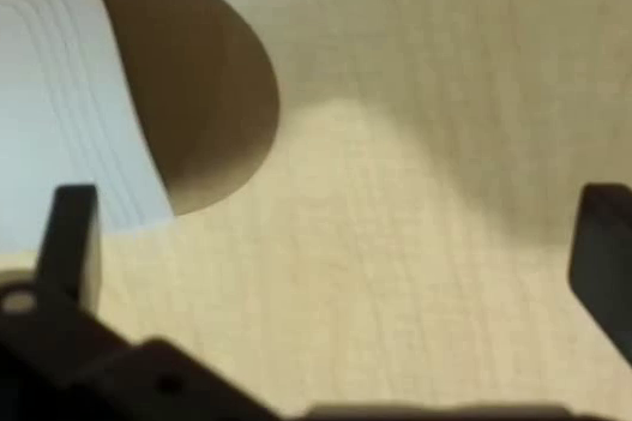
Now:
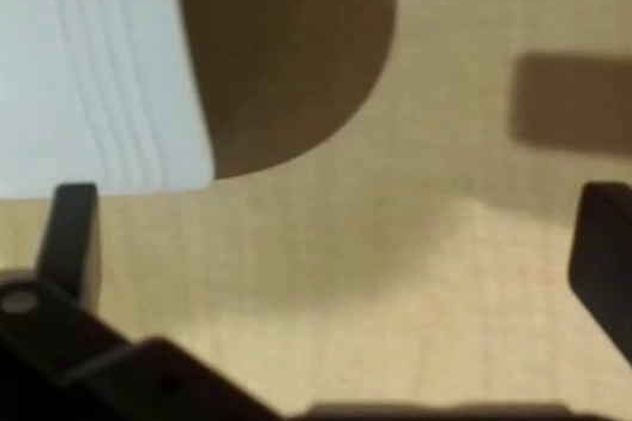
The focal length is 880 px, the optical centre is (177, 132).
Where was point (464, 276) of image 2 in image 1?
[350, 261]
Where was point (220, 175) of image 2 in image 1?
[178, 214]
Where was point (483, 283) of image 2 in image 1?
[363, 264]
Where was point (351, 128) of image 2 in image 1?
[262, 171]
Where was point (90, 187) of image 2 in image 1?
on the gripper
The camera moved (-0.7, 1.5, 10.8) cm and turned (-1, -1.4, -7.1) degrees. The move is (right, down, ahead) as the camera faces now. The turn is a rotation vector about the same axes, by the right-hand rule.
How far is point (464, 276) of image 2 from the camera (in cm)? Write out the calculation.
In image 1: (350, 261)
Lens distortion: small
Without the rotation = (350, 261) rotated by (1, 1.4, 7.1) degrees = (356, 268)
Shift in x = 356 - 464 = -108 px
Pixels from centre = 356 - 177 = 179 px
Depth = (focal length · move right - pixels from centre · move ahead) / shift = (880 · (-0.7) - 179 · 10.8) / (-108) = (-616 - 1933.2) / (-108) = -2549.2 / (-108) = 23.6 cm
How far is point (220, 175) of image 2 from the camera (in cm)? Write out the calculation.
In image 1: (178, 214)
Lens distortion: small
Without the rotation = (178, 214) rotated by (1, 1.4, 7.1) degrees = (190, 199)
Shift in x = 190 - 220 = -30 px
Pixels from centre = 190 - 177 = 13 px
Depth = (focal length · move right - pixels from centre · move ahead) / shift = (880 · (-0.7) - 13 · 10.8) / (-30) = (-616 - 140.4) / (-30) = -756.4 / (-30) = 25.2 cm
